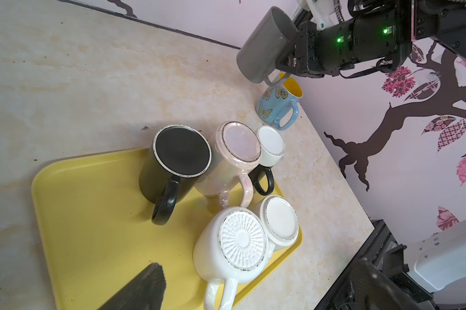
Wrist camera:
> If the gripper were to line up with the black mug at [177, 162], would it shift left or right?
Left.
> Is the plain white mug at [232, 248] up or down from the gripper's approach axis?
Down.
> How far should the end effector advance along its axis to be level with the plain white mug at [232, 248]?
About 12.6 cm.
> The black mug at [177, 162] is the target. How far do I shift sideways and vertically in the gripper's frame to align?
10.2 cm to the left, then 3.5 cm down.
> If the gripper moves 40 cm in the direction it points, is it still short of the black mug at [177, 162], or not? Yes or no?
No.
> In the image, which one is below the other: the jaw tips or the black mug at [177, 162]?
The jaw tips.
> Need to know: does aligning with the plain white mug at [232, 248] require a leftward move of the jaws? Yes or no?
Yes.
